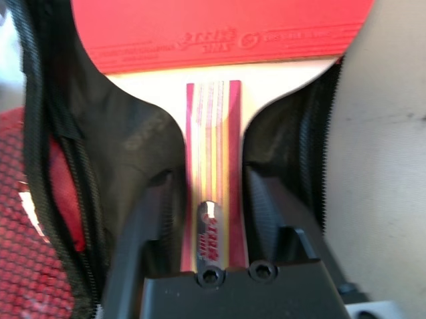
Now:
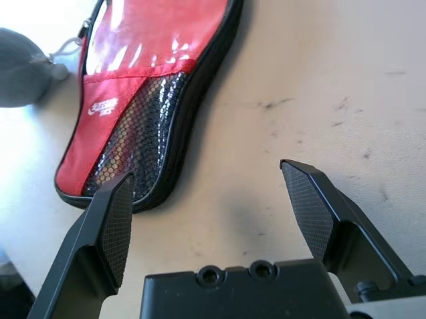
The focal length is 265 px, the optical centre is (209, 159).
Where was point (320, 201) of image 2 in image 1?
on the gripper
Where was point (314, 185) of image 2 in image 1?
on the gripper
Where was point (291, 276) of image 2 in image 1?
on the gripper
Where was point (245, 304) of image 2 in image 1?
on the gripper
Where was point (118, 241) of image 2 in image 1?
on the gripper
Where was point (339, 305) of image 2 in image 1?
on the gripper
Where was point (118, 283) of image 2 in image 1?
on the gripper
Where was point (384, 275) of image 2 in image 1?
on the gripper
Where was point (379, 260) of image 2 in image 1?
on the gripper
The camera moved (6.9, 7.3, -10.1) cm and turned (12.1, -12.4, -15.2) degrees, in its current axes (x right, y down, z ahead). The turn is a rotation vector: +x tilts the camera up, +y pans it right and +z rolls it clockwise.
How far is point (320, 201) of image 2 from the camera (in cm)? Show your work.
Same point in image 1: it moves with the camera, so can't triangulate
Estimated depth: about 9.2 cm
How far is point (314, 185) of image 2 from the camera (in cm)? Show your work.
Same point in image 1: it moves with the camera, so can't triangulate
Estimated depth: about 9.8 cm
